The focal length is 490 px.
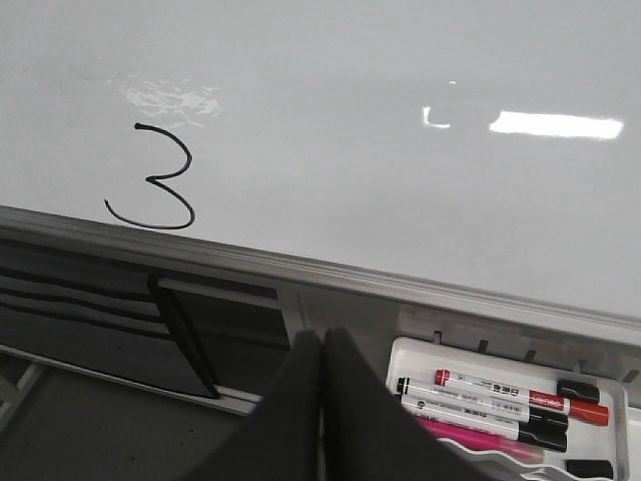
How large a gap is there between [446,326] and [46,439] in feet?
3.616

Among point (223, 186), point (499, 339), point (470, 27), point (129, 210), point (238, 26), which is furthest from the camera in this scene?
point (499, 339)

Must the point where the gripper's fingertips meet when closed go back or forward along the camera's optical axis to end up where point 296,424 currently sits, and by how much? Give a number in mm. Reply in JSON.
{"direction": "back", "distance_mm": 43}

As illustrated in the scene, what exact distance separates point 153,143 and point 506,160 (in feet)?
0.816

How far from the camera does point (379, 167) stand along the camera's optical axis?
0.324 metres

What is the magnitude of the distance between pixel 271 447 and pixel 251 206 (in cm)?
29.7

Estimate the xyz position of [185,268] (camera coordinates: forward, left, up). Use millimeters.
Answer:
(416, 118, -32)

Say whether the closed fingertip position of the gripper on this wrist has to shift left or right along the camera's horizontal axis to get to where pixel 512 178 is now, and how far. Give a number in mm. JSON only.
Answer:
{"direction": "right", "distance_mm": 115}

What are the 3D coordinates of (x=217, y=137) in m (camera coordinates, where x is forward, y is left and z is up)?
(0.352, 0.077, 0.066)

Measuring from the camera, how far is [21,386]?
114.9 centimetres

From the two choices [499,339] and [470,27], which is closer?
[470,27]

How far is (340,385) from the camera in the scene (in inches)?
3.40

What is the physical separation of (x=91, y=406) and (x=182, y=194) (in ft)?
3.374

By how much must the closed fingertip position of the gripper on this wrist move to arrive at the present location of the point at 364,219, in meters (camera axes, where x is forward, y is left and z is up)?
(0.219, -0.026, 0.039)

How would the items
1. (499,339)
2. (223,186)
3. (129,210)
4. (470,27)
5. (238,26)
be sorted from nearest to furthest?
(470,27), (238,26), (223,186), (129,210), (499,339)

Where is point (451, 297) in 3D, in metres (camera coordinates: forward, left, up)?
(0.332, -0.086, -0.045)

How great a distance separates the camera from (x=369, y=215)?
335 mm

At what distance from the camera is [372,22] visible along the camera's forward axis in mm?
302

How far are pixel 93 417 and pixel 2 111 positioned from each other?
3.211 feet

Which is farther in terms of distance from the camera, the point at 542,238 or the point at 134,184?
the point at 134,184

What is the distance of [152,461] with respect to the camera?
109.1 cm

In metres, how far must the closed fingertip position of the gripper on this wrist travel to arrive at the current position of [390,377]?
0.351

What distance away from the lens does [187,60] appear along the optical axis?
0.343 metres

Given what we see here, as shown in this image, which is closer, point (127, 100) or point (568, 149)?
point (568, 149)

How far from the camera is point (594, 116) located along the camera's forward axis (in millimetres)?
282

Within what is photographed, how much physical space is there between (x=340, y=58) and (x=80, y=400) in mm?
1183

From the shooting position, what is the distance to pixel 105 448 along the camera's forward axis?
1.117m
